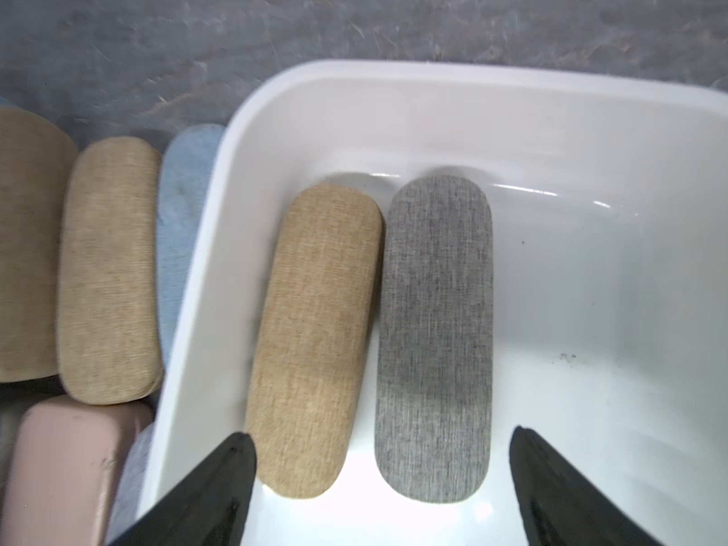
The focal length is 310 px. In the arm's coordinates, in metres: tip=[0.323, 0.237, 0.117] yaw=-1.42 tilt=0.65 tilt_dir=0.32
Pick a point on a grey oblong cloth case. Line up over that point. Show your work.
Grey oblong cloth case: at (438, 264)
Where the gripper would land: (398, 403)
Error right in the image ≈ 0.021 m
Error up in the image ≈ 0.065 m
Image right, in the arm's axes = (cos(yaw), sin(yaw)) = (cos(-1.42), sin(-1.42)) = (0.150, -0.989)
Image up, in the arm's axes = (-sin(yaw), cos(yaw)) = (0.989, 0.150)
Move = error right * image right + error up * image up = 0.021 * (0.150, -0.989) + 0.065 * (0.989, 0.150) = (0.067, -0.011) m
Goal = tip + move = (0.323, 0.237) + (0.067, -0.011) = (0.390, 0.226) m
Distance to move = sqrt(0.067^2 + (-0.011)^2) = 0.068 m
Lined up before the move (within 0.02 m)? 0.068 >= 0.02, so no
